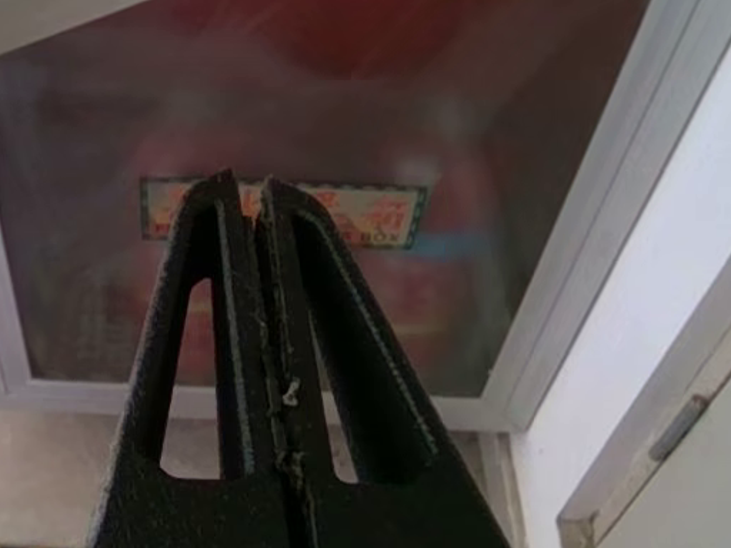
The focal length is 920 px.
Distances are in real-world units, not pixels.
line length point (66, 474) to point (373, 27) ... 0.806 m.
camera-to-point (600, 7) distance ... 0.781 m.
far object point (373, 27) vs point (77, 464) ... Point (77, 464).
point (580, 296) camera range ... 1.062 m.
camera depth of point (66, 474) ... 1.263 m.
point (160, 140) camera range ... 0.844 m.
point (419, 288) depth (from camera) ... 1.034 m.
